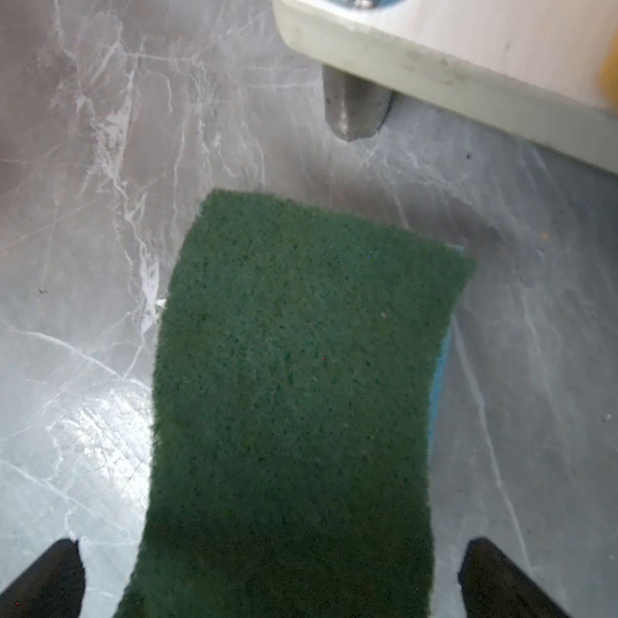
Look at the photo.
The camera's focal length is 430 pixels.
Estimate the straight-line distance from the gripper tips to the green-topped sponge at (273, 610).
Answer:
About 9 millimeters from the green-topped sponge at (273, 610).
